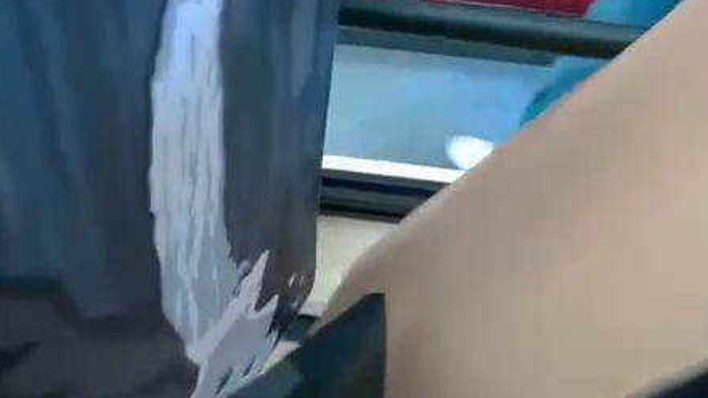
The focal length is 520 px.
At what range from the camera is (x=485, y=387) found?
75 mm

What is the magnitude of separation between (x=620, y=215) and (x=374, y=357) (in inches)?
1.75

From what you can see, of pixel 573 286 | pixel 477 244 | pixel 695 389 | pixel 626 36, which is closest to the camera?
pixel 695 389

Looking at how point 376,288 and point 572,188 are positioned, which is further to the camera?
point 376,288

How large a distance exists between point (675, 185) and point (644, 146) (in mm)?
11

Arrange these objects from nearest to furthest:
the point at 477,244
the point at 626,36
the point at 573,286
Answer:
the point at 573,286
the point at 477,244
the point at 626,36

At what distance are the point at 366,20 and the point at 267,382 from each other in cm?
14.7

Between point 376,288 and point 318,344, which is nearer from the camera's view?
point 318,344

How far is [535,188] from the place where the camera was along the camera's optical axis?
94 mm

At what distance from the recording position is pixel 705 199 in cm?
6.4

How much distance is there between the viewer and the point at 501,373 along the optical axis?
74 mm

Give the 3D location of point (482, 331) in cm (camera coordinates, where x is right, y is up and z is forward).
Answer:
(2.1, -2.2, 8.3)

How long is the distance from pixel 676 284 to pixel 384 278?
67 millimetres

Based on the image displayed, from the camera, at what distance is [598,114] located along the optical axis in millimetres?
92

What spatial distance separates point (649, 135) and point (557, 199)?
18 mm

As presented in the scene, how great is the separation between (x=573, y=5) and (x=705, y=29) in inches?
51.21

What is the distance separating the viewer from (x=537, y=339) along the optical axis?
7.3 centimetres

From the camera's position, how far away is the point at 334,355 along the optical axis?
0.074m

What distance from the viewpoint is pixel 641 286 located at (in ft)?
0.210

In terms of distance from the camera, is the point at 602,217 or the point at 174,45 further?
the point at 174,45

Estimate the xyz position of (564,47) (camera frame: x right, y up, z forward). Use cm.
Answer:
(7.4, 5.4, 17.9)

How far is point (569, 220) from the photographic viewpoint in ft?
0.271

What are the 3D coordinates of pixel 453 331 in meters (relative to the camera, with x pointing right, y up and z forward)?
(0.017, -0.023, 0.089)
